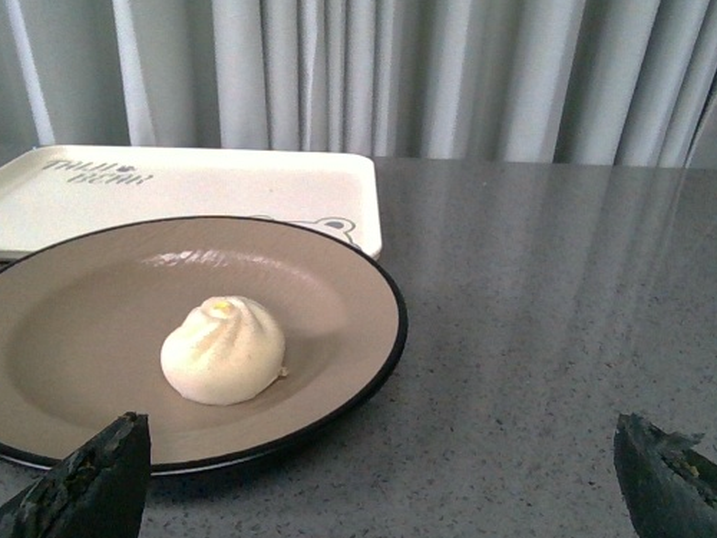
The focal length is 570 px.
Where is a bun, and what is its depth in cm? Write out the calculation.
Position in the image: (224, 350)
Opposite edges: (177, 389), (272, 316)
Size in the image = sqrt((272 - 177)^2 + (389 - 316)^2) = 120 px
Physical size: about 5.5 cm
Distance = focal length * physical size / size in the image = 570 * 5.5 / 120 = 26.1 cm
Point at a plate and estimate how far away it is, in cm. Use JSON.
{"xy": [38, 340], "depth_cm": 28.9}
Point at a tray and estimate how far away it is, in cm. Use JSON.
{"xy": [197, 190], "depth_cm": 57.3}
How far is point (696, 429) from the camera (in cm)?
28.7
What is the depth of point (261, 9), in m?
0.614
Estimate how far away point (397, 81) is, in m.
0.656
